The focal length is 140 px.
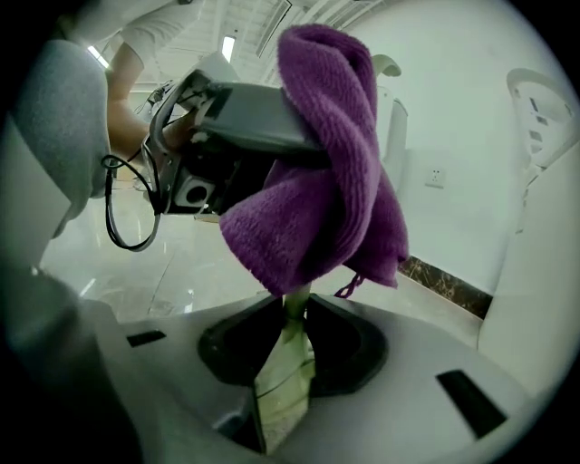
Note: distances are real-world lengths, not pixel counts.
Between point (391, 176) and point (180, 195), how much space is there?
23.29 inches

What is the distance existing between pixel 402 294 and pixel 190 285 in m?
0.58

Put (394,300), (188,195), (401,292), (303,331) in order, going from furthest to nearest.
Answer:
(401,292)
(394,300)
(188,195)
(303,331)

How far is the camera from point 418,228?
1.516 ft

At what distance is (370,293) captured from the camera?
334 millimetres

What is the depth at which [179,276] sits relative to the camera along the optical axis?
0.728 ft

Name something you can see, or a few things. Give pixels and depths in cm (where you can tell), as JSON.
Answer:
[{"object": "green handle", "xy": [295, 306], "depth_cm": 8.1}, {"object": "cloth", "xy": [355, 172]}]

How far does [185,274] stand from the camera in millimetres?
236

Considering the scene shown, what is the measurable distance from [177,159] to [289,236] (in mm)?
125

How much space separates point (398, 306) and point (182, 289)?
0.50 meters

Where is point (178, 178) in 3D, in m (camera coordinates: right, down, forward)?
(-0.102, -0.044, 0.098)

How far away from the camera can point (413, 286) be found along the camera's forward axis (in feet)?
1.31

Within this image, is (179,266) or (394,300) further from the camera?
(394,300)

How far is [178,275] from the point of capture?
8.88 inches

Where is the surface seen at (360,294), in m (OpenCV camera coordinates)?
(0.185, 0.178, 0.325)

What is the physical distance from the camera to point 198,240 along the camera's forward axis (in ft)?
1.31

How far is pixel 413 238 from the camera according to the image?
477 mm
